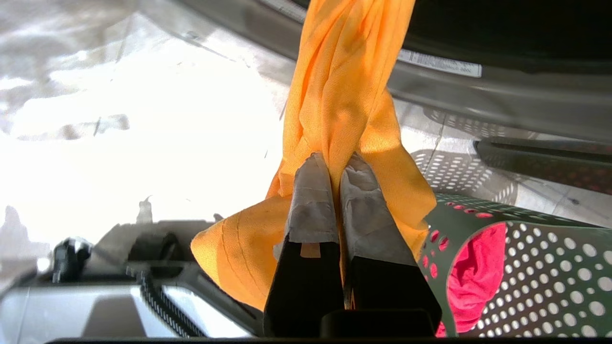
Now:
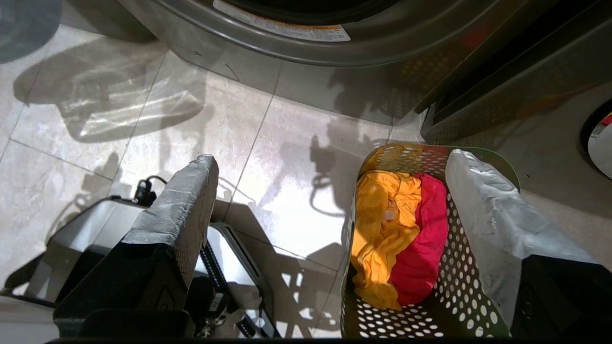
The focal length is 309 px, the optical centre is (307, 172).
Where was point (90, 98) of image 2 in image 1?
[21, 77]
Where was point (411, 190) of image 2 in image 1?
hidden
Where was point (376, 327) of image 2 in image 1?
out of view
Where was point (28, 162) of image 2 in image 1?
out of view
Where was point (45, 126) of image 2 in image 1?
out of view
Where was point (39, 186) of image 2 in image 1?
out of view
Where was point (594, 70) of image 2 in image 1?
out of view
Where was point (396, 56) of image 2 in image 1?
[563, 122]
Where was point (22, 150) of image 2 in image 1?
out of view
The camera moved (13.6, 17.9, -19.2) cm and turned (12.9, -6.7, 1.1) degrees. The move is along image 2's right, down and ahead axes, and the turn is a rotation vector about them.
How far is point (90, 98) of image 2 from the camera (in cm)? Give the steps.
Match in image 1: (21, 77)
Lens distortion: small
Corrected for the turn = (21, 77) rotated by (-12.9, 6.7, -1.1) degrees = (90, 159)
Disparity in y = 159 − 98 = 61 px
Pixels from centre = 159 − 172 = -13 px
Depth = (focal length × move down − pixels from centre × move ahead) ÷ disparity = (309 × 17.9 − (-13) × (-19.2)) ÷ 61 = (5531.1 − 249.6) ÷ 61 = 5281.5 ÷ 61 = 86.6 cm
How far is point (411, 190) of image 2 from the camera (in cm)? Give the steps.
Match in image 1: hidden, so can't triangulate
Depth ≈ 74.1 cm
